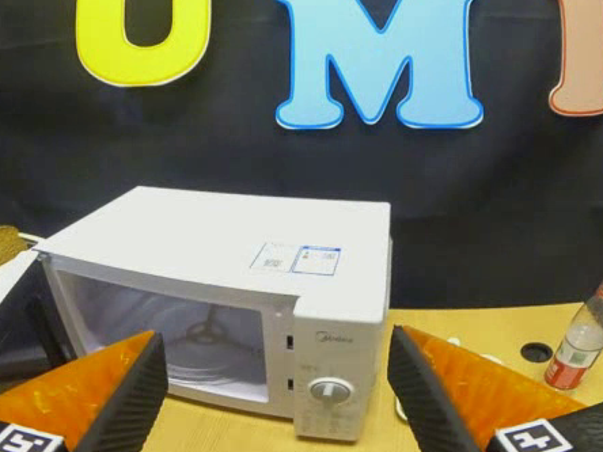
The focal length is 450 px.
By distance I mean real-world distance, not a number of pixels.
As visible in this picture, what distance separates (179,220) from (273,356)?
240mm

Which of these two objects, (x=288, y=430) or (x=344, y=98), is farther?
(x=344, y=98)

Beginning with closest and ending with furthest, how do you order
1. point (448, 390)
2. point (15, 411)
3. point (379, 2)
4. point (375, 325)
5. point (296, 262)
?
point (15, 411)
point (448, 390)
point (375, 325)
point (296, 262)
point (379, 2)

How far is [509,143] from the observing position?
675mm

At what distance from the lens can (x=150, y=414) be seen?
126 millimetres

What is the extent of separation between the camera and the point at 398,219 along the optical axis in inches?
29.82

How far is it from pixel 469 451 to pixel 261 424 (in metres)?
0.499

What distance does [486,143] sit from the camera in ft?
2.237

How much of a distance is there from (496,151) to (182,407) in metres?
0.667

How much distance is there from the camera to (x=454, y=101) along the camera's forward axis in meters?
0.665

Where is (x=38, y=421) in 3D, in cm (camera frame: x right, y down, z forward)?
(-6.5, 6.1, 8.6)

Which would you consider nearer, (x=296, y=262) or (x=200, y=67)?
(x=296, y=262)

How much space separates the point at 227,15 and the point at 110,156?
0.380m

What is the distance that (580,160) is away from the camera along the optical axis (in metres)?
0.660

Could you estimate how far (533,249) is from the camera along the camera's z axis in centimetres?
73.9

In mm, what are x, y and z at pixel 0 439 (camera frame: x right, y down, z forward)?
(-65, 59, 69)

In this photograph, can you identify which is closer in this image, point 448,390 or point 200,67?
point 448,390

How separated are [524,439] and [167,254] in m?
0.442

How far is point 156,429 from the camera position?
486mm

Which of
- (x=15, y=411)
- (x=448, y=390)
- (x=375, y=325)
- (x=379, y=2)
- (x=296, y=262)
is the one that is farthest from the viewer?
(x=379, y=2)

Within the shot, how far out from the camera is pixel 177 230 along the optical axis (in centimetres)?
53.4

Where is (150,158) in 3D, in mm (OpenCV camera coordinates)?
(-284, -138, 767)

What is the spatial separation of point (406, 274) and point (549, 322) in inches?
11.75
